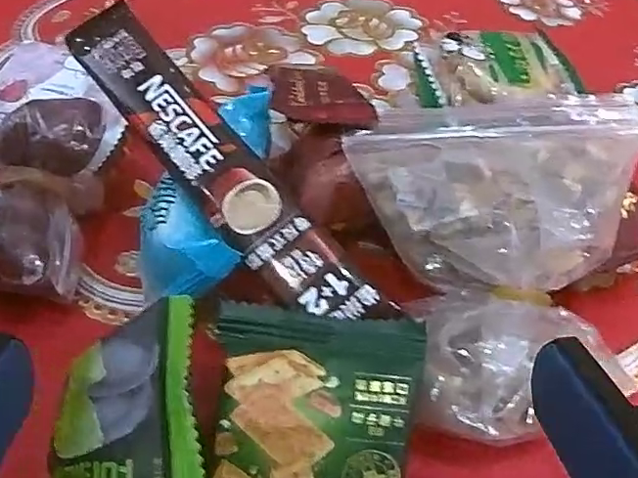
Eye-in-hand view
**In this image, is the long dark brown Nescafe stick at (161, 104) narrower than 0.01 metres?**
No.

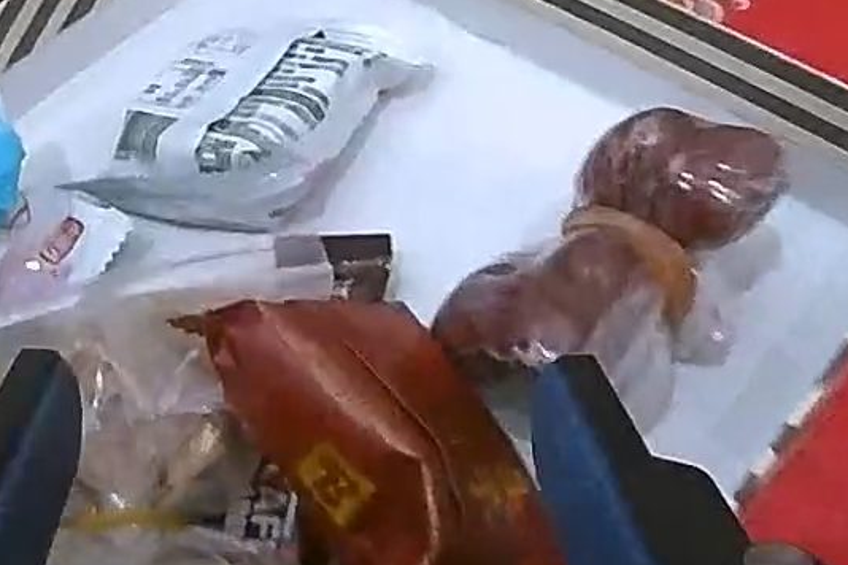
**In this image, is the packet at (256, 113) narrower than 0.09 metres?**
Yes.

